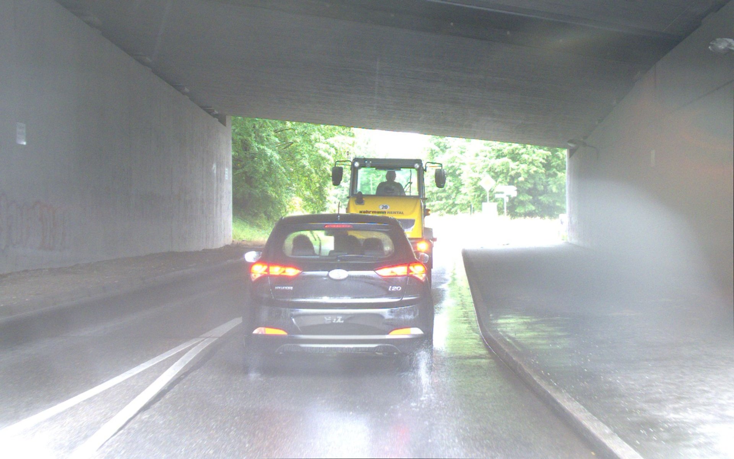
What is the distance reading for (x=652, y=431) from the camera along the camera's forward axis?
27.6ft

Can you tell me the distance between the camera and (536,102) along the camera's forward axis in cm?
4534

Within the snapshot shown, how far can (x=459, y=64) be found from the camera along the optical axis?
3826cm

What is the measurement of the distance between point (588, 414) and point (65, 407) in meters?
3.93

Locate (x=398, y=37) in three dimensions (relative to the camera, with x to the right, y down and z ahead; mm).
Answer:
(886, -4839, 34132)

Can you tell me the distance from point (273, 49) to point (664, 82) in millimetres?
10707

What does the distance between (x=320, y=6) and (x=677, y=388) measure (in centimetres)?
2253

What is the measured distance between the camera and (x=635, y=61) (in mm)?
36640

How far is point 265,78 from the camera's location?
41763 mm

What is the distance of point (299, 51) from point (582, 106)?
13302mm

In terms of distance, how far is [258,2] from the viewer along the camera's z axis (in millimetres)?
30741

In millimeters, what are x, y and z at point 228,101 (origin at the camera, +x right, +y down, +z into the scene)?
(-4874, -4409, 47045)

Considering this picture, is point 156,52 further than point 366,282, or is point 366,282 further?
point 156,52

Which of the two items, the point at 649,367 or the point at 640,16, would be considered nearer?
the point at 649,367

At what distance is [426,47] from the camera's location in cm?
3546

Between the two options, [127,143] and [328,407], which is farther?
[127,143]

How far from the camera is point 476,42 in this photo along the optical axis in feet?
114

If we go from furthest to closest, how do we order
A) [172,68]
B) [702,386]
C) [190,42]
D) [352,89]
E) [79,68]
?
[352,89] → [172,68] → [190,42] → [79,68] → [702,386]

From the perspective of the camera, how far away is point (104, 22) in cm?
3247

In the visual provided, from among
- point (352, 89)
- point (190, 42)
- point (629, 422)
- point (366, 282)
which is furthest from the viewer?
point (352, 89)

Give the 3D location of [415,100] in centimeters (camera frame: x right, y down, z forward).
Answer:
(178, -431, 4567)

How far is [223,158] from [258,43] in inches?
483

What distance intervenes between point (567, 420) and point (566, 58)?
92.5 feet
